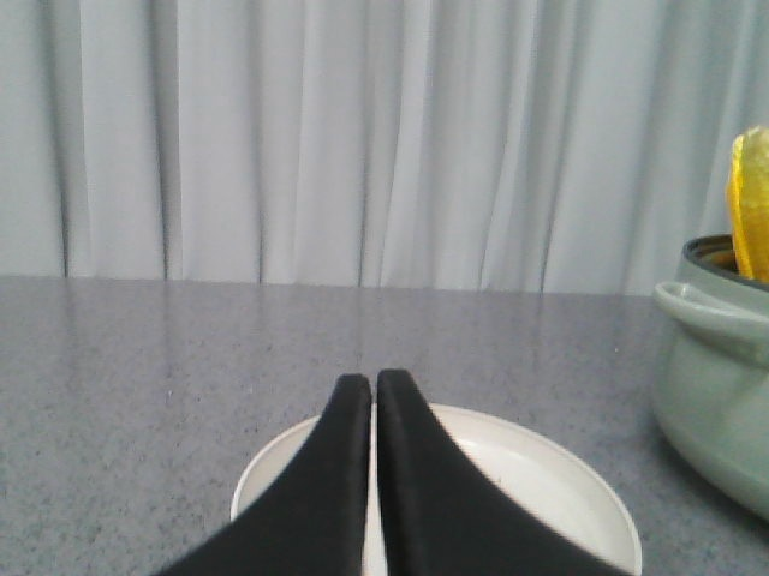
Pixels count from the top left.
> Is the target, the pot, left or right of where the fingers are?
Right
> To line the hand up with the cream plate, how far left or right, and how far up or down?
Right: 0.099 m, down: 0.171 m
> Would the hand remain short of the cream plate following a 0.1 m forward move along its axis? Write 1 for yes and 0 for no.
1
> how far do I still have to push forward to be even with the pot
0.181 m
